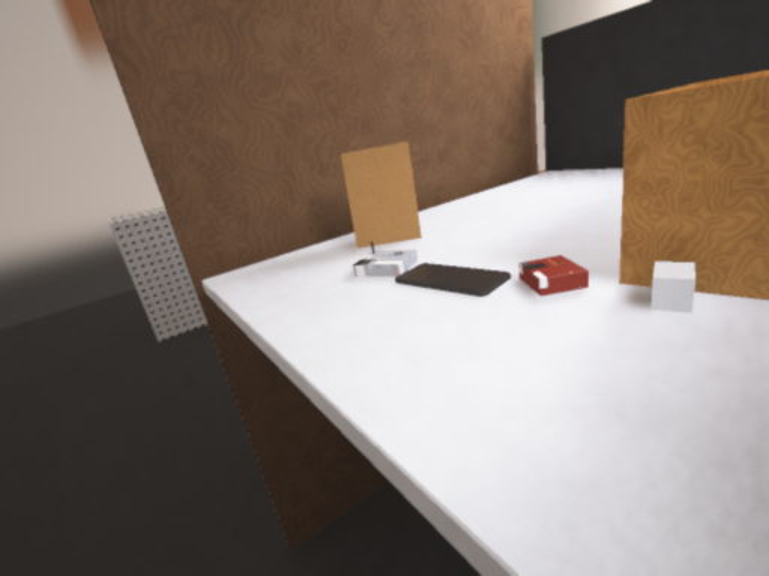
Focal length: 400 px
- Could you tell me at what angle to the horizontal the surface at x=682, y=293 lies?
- ~90 deg
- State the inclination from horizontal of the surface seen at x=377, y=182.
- ~80 deg
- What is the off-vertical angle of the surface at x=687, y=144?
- ~0 deg
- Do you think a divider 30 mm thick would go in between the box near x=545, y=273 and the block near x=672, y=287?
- yes
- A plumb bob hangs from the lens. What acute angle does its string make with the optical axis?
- ~69 deg
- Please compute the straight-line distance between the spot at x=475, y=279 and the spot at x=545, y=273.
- ~94 mm
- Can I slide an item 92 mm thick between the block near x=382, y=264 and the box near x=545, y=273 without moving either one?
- yes
